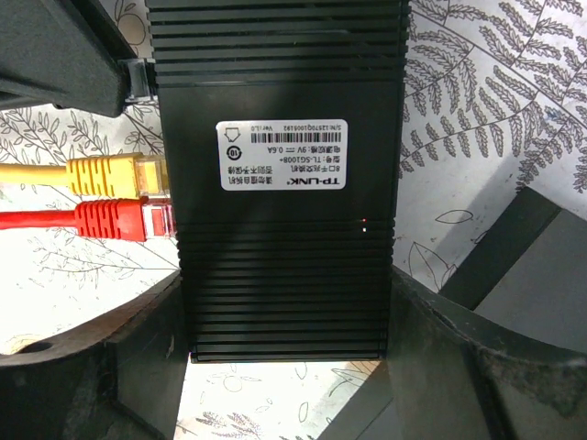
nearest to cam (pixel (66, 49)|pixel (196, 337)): pixel (66, 49)
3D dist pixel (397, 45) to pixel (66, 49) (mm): 85
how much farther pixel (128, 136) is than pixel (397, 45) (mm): 45
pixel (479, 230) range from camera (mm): 142
